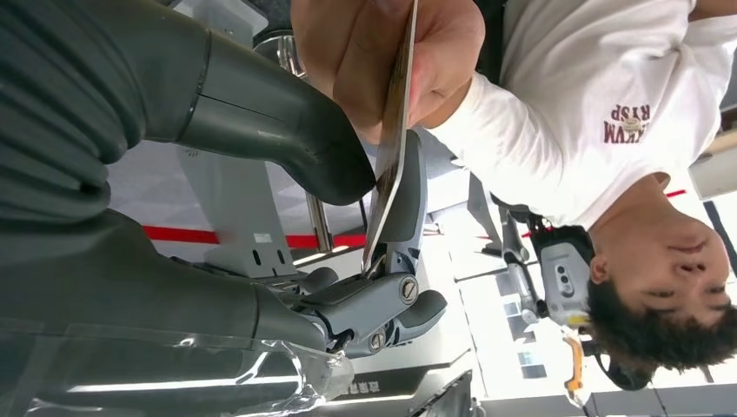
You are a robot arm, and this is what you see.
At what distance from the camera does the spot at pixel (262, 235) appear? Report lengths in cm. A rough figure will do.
about 112 centimeters
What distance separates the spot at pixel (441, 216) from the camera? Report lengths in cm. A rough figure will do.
about 562 centimeters
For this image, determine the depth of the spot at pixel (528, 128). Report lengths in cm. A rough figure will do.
about 55 centimeters
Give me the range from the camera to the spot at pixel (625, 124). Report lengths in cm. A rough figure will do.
about 60 centimeters
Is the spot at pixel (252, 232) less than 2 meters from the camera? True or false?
true
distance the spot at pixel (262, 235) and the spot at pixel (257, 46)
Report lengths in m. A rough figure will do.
about 0.82 meters
